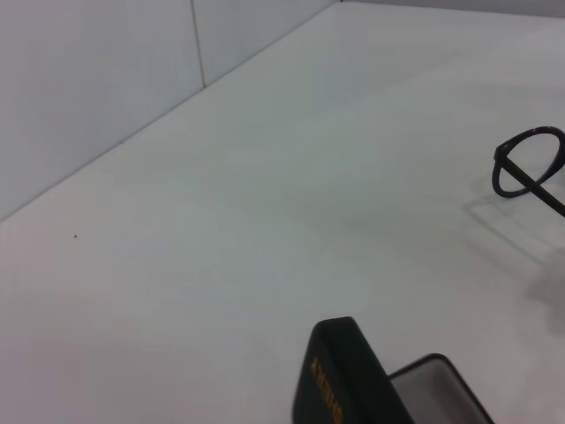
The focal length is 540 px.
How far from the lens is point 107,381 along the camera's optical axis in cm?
30.4

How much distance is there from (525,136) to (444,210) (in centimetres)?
11.4

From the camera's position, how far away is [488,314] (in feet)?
1.07

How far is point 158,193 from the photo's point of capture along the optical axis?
1.500ft

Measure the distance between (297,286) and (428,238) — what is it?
0.11 m

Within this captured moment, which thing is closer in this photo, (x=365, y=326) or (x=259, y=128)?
(x=365, y=326)

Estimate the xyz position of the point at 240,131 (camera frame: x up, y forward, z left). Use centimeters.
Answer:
(8.4, 54.0, 3.6)

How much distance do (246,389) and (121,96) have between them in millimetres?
326

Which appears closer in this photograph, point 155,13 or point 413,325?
point 413,325

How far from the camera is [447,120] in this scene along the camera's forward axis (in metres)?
0.53

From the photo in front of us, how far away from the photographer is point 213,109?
23.05 inches

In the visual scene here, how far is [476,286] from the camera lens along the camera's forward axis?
34.8 centimetres

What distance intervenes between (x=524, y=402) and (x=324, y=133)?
0.31 metres

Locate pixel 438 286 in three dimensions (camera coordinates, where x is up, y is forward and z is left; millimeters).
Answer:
(-47, 350, -105)

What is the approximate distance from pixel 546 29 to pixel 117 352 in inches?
27.16

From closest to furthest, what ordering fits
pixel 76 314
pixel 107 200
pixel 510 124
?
pixel 76 314
pixel 107 200
pixel 510 124

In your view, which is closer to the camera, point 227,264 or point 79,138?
point 227,264

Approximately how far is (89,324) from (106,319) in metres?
0.01

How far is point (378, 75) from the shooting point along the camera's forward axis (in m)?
0.63

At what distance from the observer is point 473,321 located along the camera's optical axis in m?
0.32

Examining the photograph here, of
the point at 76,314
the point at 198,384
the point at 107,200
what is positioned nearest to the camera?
the point at 198,384

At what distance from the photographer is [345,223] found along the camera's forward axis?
408 mm

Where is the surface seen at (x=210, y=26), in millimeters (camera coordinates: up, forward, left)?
(210, 603, 74)
